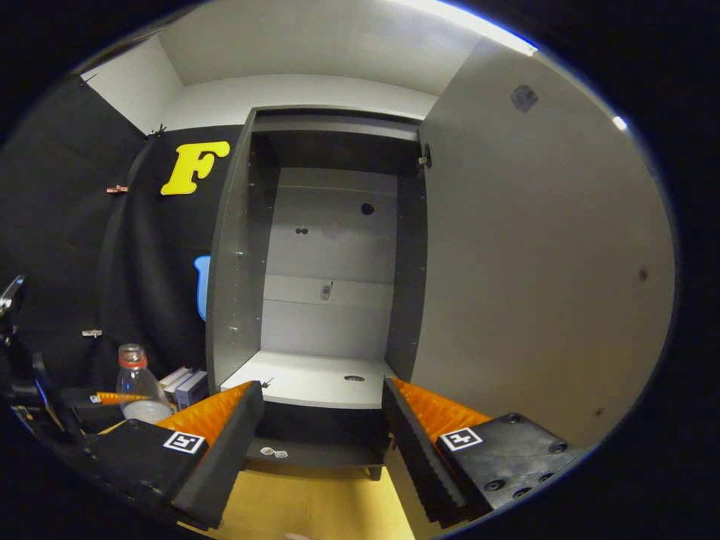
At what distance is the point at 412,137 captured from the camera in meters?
0.438

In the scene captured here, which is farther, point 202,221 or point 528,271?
point 202,221

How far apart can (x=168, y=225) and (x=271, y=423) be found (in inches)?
34.14

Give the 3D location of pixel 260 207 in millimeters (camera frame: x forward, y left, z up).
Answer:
(522, 232, 173)

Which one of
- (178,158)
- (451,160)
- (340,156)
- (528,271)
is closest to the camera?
(528,271)

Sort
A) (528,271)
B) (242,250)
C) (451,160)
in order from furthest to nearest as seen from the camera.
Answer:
(242,250) → (451,160) → (528,271)

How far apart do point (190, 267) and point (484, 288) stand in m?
0.877

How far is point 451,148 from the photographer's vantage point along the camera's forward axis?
0.319 m

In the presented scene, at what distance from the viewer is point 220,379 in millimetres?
333

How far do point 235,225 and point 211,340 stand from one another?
0.782 feet

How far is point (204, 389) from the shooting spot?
1.486 ft

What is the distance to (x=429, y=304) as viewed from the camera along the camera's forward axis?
15.27 inches

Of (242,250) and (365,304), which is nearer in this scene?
(242,250)

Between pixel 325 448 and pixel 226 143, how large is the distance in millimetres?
1284

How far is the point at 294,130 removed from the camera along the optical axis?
0.408 meters

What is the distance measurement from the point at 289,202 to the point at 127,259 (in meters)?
0.742

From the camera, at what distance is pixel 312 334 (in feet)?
1.998

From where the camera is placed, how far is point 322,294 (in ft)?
2.043

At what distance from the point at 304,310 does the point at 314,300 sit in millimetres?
41

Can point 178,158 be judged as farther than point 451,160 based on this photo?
Yes

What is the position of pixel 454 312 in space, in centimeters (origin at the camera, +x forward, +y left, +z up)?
(31.0, -13.3, -6.4)

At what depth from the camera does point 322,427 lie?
1.602 feet

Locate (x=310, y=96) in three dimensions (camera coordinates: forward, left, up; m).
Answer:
(1.010, 0.225, 1.125)
